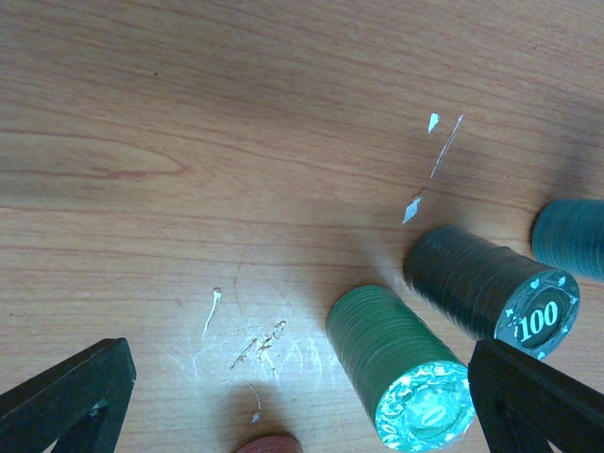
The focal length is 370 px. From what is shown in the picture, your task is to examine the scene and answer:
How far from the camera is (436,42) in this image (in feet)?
0.489

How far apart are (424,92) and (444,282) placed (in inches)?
3.10

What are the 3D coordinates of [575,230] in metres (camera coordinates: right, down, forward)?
(0.125, 0.001, 0.165)

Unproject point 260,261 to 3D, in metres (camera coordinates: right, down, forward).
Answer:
(-0.016, 0.014, 0.153)

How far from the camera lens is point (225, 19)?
12.6cm

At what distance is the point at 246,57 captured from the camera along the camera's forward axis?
131mm

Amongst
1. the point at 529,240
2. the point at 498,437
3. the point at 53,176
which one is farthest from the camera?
the point at 529,240

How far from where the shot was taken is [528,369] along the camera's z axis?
0.073m

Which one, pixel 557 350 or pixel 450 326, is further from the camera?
pixel 557 350

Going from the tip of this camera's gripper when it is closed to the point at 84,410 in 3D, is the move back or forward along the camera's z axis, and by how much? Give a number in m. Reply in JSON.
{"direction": "back", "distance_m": 0.021}

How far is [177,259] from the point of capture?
0.470 feet

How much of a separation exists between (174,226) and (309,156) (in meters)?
0.059

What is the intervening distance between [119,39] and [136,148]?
0.035m

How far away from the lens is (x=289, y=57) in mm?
135

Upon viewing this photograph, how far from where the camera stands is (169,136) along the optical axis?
0.131 metres

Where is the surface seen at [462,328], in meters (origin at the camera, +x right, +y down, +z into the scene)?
(0.062, 0.038, 0.139)

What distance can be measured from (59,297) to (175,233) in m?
0.048

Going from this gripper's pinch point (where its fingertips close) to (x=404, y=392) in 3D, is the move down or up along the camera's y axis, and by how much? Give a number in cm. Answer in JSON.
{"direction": "down", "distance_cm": 1.8}

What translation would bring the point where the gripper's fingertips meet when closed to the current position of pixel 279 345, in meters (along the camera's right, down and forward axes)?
(-0.009, 0.018, 0.070)

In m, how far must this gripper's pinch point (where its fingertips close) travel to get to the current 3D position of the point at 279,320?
0.068

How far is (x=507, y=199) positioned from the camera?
0.586 feet

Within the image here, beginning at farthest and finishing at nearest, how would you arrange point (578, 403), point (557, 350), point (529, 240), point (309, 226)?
1. point (557, 350)
2. point (529, 240)
3. point (309, 226)
4. point (578, 403)

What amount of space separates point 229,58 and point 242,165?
1.50 inches

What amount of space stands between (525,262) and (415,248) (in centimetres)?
4.7

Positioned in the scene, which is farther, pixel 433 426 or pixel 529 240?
pixel 529 240

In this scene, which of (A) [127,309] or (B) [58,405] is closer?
(B) [58,405]

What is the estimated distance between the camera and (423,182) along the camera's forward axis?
0.164 meters
